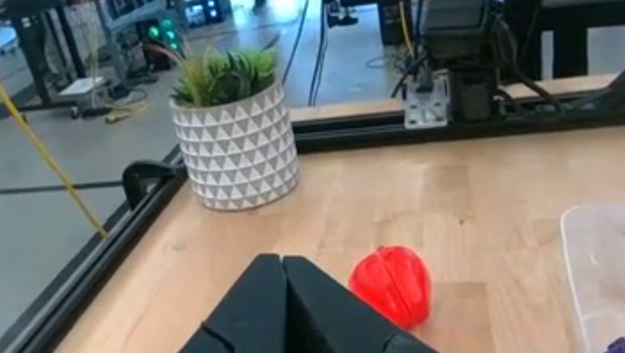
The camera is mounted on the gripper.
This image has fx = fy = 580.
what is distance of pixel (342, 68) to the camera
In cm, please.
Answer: Approximately 372.7 centimetres.
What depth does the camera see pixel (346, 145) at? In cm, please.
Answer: Roughly 74.4 centimetres.
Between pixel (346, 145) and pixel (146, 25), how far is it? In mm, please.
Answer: Approximately 4722 millimetres.
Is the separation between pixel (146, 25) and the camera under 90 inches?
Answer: No
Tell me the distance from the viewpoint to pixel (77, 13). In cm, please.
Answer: 442.8 centimetres.
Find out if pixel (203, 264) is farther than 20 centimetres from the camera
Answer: Yes
